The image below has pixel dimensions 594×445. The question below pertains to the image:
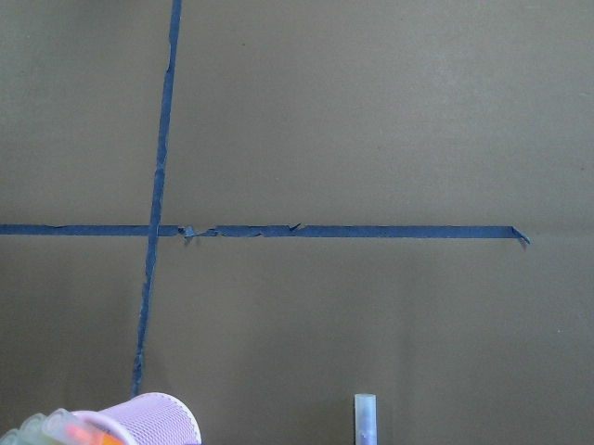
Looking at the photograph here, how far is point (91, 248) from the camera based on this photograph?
1.309ft

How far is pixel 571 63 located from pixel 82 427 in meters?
0.460

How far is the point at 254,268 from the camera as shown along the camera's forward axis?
37.1 centimetres

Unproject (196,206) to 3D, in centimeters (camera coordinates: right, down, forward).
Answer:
(-9.3, -1.4, 39.2)

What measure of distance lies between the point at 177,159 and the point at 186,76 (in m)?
0.087

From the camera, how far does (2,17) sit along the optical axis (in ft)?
1.575

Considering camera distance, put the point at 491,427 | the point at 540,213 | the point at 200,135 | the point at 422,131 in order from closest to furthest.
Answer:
the point at 491,427
the point at 540,213
the point at 422,131
the point at 200,135

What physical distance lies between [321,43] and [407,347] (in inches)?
11.25

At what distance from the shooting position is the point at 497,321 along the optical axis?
1.091 ft

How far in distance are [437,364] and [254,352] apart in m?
0.146

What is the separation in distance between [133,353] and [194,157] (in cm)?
18.4

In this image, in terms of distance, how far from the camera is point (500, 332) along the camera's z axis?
1.084 feet

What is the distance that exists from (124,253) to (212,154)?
0.121 metres

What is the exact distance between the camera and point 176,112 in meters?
0.417

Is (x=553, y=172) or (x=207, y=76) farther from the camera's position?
(x=207, y=76)

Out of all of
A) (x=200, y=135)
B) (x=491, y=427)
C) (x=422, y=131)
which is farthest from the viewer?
(x=200, y=135)

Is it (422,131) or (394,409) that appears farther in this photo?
(422,131)

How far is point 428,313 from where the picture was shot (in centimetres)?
34.1

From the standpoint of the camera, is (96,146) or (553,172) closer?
(553,172)

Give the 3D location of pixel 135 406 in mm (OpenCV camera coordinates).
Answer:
(-121, 138, 318)

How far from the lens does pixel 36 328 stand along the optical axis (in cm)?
39.0

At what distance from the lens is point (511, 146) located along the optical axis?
359mm

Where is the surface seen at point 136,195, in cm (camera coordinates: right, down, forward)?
(-15.2, -2.4, 40.4)
